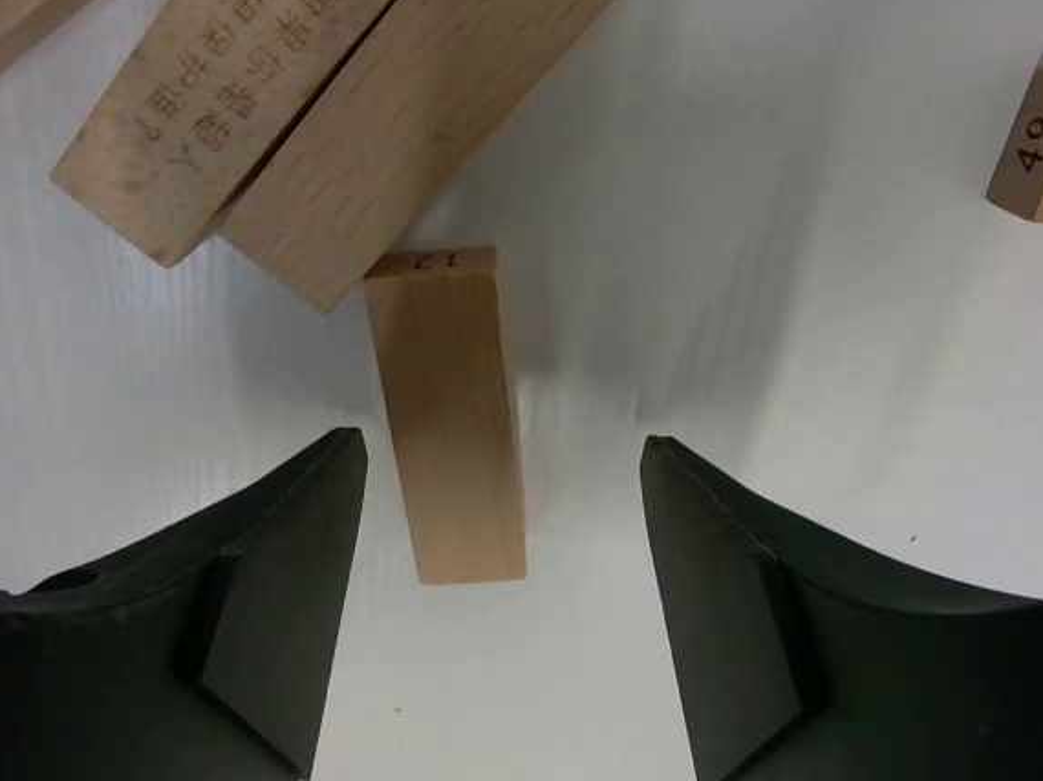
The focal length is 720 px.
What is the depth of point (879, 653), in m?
0.055
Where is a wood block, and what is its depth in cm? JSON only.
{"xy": [432, 300], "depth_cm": 13.0}
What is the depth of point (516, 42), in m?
0.111
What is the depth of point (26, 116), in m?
0.127
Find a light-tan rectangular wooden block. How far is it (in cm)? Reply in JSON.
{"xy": [1038, 172], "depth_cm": 12.3}
